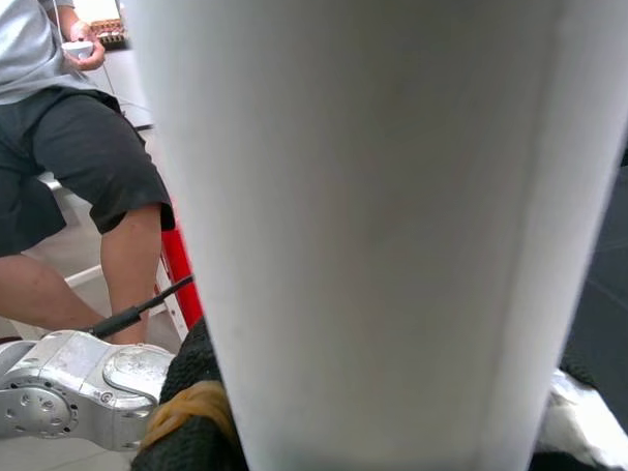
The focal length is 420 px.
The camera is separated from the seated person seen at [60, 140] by 0.892 metres.
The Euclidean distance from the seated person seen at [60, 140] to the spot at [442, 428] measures 1.029 metres.
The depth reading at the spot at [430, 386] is 0.058 metres.
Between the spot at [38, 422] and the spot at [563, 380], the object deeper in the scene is the spot at [38, 422].
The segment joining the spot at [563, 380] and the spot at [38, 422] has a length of 0.286 metres.
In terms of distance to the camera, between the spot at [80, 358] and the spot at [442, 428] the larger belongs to the spot at [80, 358].
